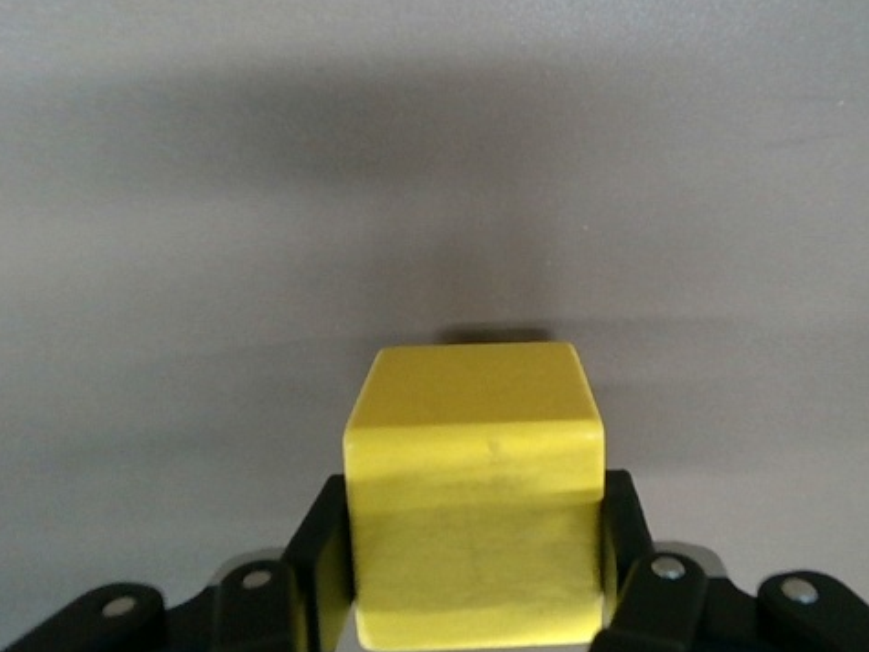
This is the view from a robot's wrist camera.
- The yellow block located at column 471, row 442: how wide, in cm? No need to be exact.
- roughly 5 cm
